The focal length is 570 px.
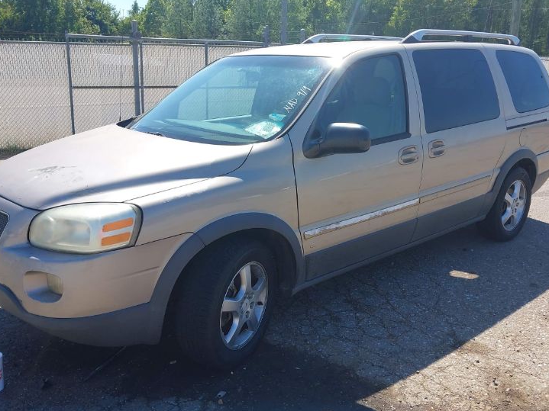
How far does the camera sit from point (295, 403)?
123 inches

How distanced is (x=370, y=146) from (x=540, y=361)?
1.80 m

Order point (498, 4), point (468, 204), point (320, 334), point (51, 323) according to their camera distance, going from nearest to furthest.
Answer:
1. point (51, 323)
2. point (320, 334)
3. point (468, 204)
4. point (498, 4)

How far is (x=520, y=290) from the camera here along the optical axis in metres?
4.73

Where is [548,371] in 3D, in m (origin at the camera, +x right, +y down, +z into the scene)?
(1.70, 1.03, 3.51)

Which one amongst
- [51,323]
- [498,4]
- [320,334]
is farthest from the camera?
[498,4]

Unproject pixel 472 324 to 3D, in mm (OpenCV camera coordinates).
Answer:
(1436, 865, 4112)

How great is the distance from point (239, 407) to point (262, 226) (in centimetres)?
103

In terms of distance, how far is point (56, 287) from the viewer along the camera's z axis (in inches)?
112

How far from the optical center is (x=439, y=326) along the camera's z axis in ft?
13.3

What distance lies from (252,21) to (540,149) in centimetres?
5787

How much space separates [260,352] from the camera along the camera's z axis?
3.69 metres

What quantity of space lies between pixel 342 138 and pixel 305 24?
70.7 metres

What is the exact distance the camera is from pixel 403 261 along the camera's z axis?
532 centimetres

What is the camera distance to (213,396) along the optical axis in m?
3.20

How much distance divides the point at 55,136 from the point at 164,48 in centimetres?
280

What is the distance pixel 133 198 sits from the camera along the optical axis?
296 cm

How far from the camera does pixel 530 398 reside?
10.6ft

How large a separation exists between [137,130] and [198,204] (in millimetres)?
1320

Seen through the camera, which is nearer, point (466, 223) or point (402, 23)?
point (466, 223)

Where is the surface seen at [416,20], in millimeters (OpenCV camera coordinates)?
(16733, -21762, 67334)

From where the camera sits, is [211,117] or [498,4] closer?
[211,117]

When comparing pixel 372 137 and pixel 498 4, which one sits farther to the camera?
pixel 498 4
